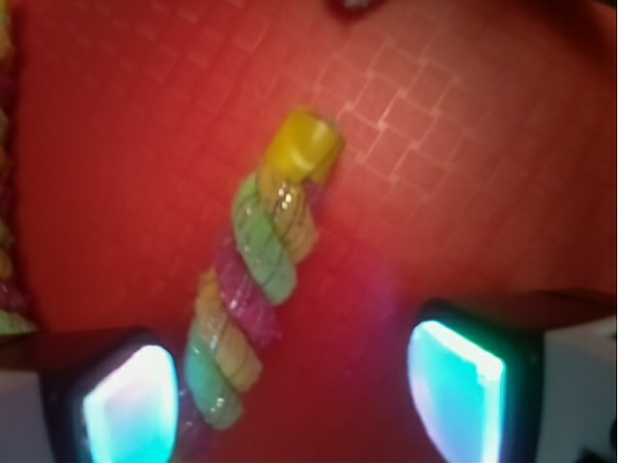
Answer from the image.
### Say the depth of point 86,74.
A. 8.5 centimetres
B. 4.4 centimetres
A.

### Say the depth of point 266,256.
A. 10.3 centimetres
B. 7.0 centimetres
B.

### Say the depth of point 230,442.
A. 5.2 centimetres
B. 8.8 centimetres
B.

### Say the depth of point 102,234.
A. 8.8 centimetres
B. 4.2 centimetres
A.

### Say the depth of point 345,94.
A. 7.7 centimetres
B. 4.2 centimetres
A.

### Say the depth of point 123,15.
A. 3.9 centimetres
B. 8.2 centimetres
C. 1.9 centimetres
B.

